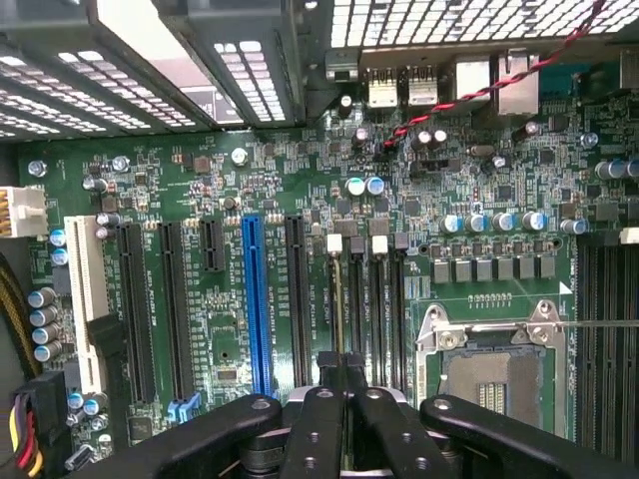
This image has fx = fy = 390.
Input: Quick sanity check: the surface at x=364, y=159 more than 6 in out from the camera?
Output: Yep.
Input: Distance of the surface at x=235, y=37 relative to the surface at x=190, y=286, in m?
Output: 0.134 m.
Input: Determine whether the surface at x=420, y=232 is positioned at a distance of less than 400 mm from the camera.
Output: Yep.
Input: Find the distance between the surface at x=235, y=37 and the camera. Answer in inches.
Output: 3.7 in.
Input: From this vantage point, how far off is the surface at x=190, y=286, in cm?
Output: 19.8 cm.
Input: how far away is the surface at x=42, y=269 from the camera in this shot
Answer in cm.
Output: 19.7 cm.
